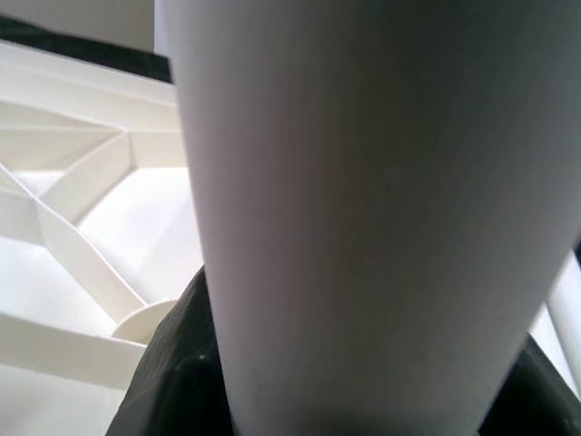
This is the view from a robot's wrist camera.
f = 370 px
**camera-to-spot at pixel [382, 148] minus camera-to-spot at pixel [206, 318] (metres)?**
About -0.022 m

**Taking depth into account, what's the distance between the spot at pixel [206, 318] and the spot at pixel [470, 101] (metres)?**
About 0.052 m

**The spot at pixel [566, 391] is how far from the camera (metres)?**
About 0.061 m

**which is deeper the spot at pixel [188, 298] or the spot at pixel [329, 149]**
The spot at pixel [188, 298]

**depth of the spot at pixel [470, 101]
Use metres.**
About 0.040 m

